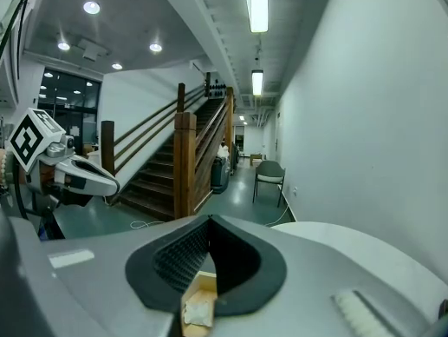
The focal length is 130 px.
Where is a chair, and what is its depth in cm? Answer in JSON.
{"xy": [266, 176], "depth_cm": 196.1}
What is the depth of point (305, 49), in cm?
107.6
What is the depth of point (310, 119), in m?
1.197
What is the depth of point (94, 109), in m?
5.456
